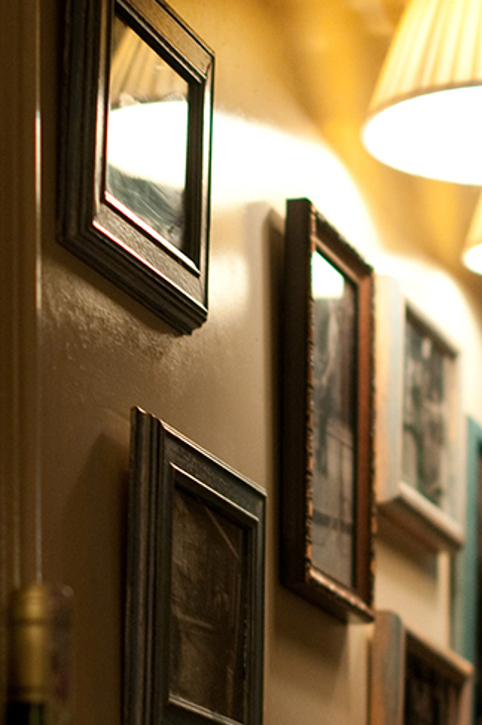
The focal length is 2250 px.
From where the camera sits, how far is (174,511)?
2177mm

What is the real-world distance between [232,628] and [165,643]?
207 mm

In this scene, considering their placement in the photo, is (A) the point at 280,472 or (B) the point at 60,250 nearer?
(B) the point at 60,250

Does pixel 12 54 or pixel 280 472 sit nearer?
pixel 12 54

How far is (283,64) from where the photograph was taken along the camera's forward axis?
2.79 m

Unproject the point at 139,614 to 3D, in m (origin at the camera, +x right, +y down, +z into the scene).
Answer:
(-0.09, 0.23, 2.07)

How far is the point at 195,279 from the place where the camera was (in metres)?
2.31

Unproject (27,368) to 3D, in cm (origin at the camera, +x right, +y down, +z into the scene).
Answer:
(-18, 1, 185)

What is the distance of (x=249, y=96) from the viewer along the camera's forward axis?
2633 mm

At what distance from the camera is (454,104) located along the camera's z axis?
9.54 ft

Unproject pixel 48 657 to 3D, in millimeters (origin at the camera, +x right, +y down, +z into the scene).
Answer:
(-128, 195, 1481)

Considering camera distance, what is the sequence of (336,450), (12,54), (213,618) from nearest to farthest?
1. (12,54)
2. (213,618)
3. (336,450)

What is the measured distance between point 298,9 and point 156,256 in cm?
76

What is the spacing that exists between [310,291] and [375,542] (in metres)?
0.47

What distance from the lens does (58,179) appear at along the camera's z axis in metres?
2.02

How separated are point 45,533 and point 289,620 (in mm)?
735

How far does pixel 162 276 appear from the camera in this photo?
2.19m

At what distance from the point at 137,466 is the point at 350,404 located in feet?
2.61

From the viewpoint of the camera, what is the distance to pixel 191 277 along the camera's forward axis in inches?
90.3

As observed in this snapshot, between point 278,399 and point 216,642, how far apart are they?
1.41ft

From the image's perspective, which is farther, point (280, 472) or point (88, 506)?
point (280, 472)

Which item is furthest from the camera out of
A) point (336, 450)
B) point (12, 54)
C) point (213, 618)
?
point (336, 450)

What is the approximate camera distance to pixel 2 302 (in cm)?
184
